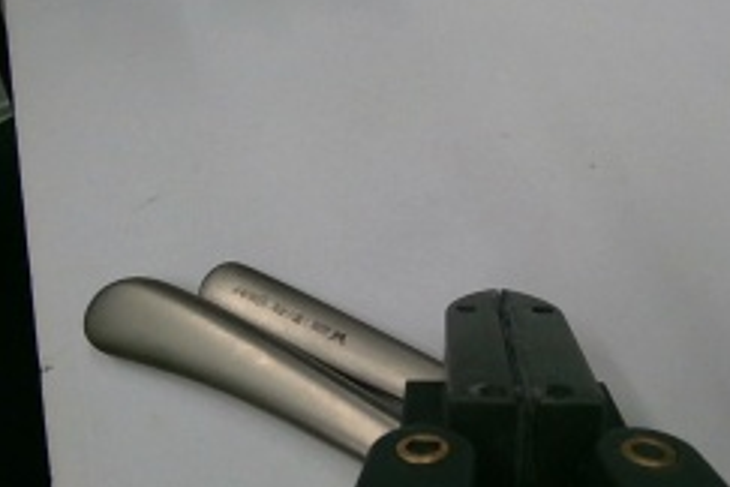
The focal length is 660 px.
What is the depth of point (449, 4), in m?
0.18
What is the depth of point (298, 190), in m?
0.16
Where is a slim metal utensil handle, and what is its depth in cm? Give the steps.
Location: (151, 323)
Edges: (230, 393), (256, 332)
Size in pixels = √((256 - 230)² + (393 - 332)²) = 66 px
True size ≈ 1.3 cm
Distance = focal length × true size / size in pixels = 660 × 1.3 / 66 = 13.0 cm
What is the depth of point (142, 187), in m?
0.16
